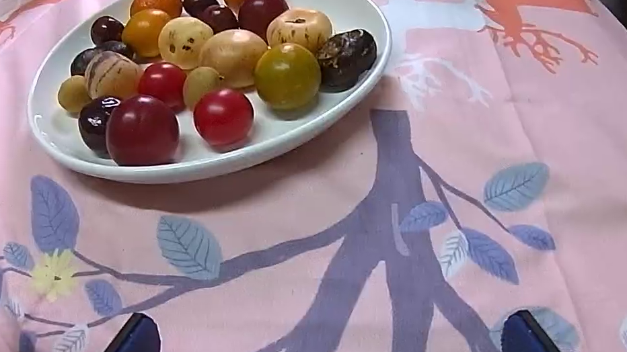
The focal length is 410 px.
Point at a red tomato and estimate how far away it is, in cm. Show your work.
Position in the image: (224, 113)
Edges: (197, 130), (251, 104)
Span in the image = √((251 - 197)² + (130 - 104)²) = 60 px
Physical span ≈ 3.2 cm
Distance = focal length × physical span / span in the image = 410 × 3.2 / 60 = 21.9 cm
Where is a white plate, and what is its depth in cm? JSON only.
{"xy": [288, 134], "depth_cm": 19.1}
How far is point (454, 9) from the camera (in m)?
0.343
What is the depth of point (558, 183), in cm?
21.4
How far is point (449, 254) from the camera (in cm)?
18.8
